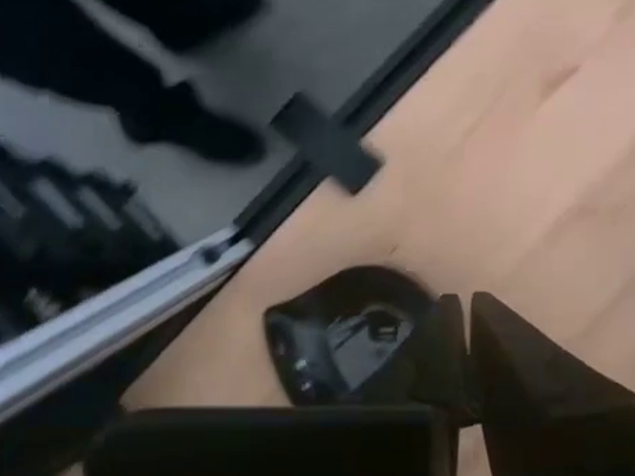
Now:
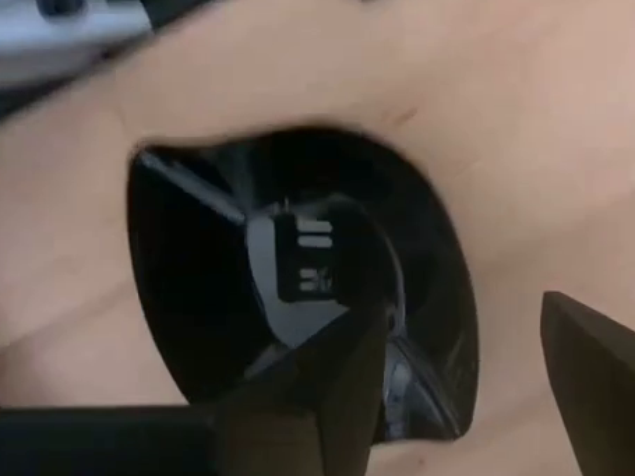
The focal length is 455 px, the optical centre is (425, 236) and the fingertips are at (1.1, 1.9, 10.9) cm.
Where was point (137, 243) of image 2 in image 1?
[278, 363]
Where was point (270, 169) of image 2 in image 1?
[327, 303]
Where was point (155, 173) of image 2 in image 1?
[278, 323]
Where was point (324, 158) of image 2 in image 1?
[356, 286]
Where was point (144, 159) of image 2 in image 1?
[270, 315]
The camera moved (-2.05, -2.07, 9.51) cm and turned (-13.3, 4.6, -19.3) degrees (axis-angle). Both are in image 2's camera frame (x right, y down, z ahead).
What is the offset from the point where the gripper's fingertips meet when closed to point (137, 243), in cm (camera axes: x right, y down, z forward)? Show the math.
Same point in image 1: (278, 363)
Lens distortion: small
Corrected for the turn = (278, 363) rotated by (13.3, -4.6, 19.3) degrees = (224, 197)
Disparity in x = 224 - 137 = 87 px
Pixels from centre = 224 - 425 = -201 px
Depth = (focal length * move right - pixels from centre * move ahead) / disparity = (455 * (-2.05) - (-201) * 9.51) / 87 = (-932.75 - (-1911.51)) / 87 = 978.76 / 87 = 11.3 cm
Right of the camera = (x - centre x) * depth / focal length = (137 - 425) * 11.3 / 455 = -7.2 cm
Down from the camera = (y - centre y) * depth / focal length = (243 - 236) * 11.3 / 455 = 0.2 cm
From the fingertips = (right, down, depth) - fingertips = (-7.2, 0.2, 11.3) - (1.1, 1.9, 10.9) = (-8.3, -1.7, 0.4) cm
Between the fingers? no
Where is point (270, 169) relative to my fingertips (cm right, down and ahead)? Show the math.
Same point in image 1: (327, 303)
Lens distortion: small, but the shift is too small to rely on once the turn is undone
Estimated depth: about 12.2 cm
Right of the camera = (x - centre x) * depth / focal length = (270 - 425) * 12.2 / 455 = -4.2 cm
Down from the camera = (y - centre y) * depth / focal length = (169 - 236) * 12.2 / 455 = -1.8 cm
From the fingertips = (right, down, depth) - fingertips = (-4.2, -1.8, 12.2) - (1.1, 1.9, 10.9) = (-5.3, -3.7, 1.3) cm
Between the fingers? no
